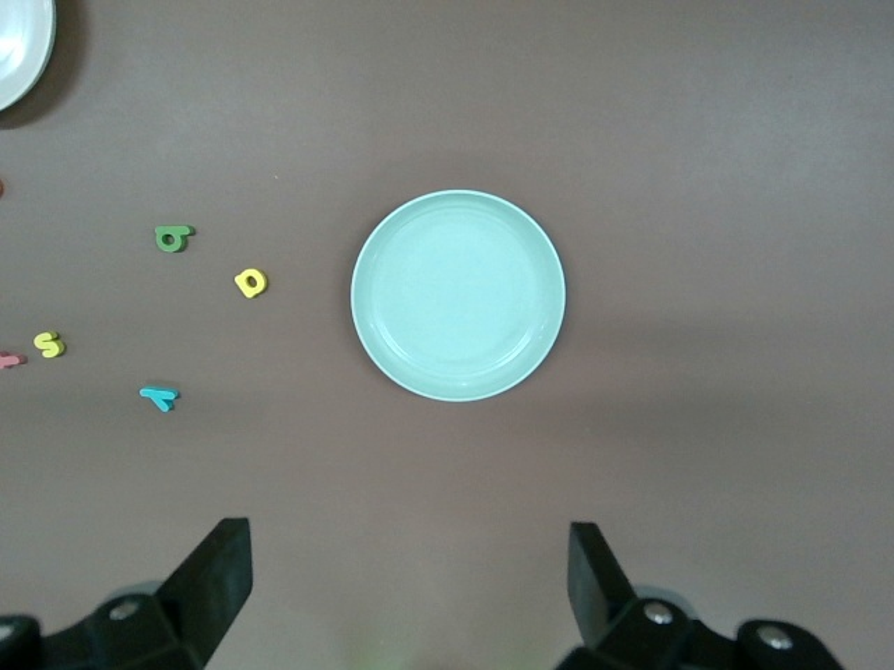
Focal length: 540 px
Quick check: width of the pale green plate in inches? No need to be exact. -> 8
